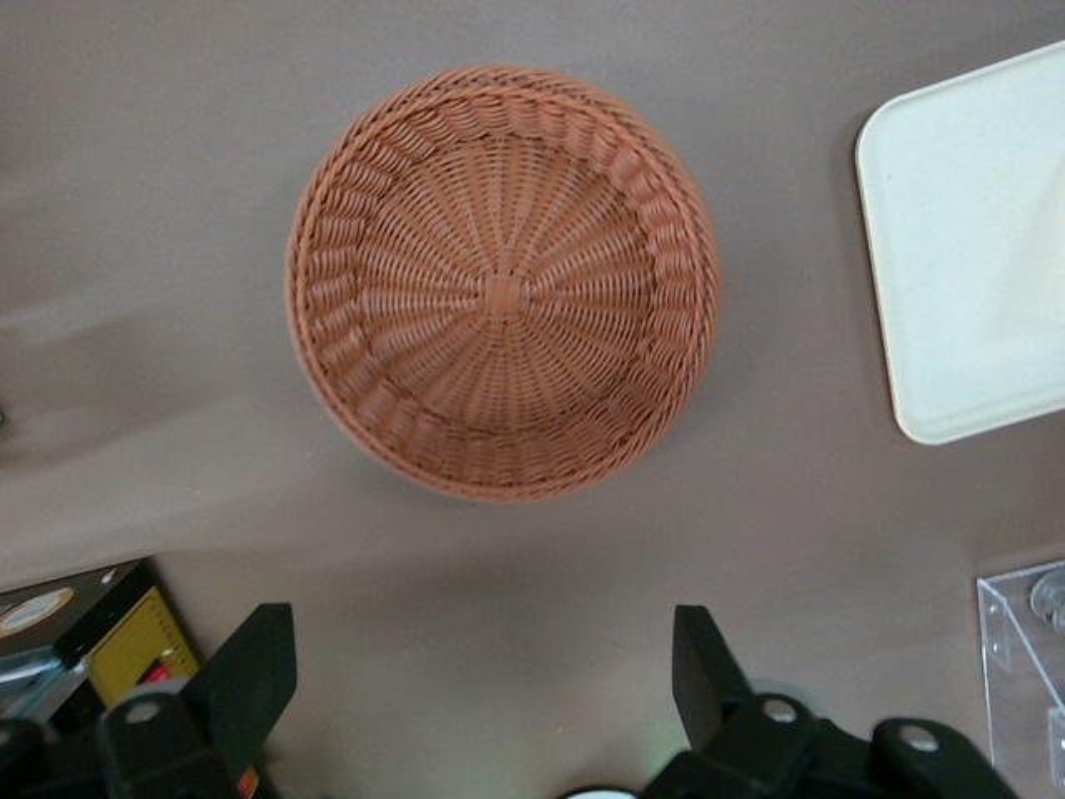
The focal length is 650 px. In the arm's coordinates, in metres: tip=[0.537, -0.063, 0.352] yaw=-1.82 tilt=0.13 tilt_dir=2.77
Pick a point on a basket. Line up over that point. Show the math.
Basket: at (505, 257)
Going straight down, the gripper lands at: (524, 348)
Offset right in the picture ~ -0.012 m
Offset up in the picture ~ 0.068 m
Picture right, in the arm's axes = (cos(yaw), sin(yaw)) = (cos(-1.82), sin(-1.82)) = (-0.247, -0.969)
Picture up, in the arm's axes = (-sin(yaw), cos(yaw)) = (0.969, -0.247)
Move = offset right * picture right + offset up * picture up = -0.012 * (-0.247, -0.969) + 0.068 * (0.969, -0.247) = (0.069, -0.005) m
Target = tip + move = (0.537, -0.063) + (0.069, -0.005) = (0.606, -0.068) m
Length of the move = sqrt(0.069**2 + (-0.005)**2) = 0.069 m
Lined up before the move (within 0.02 m)? 0.069 >= 0.02, so no
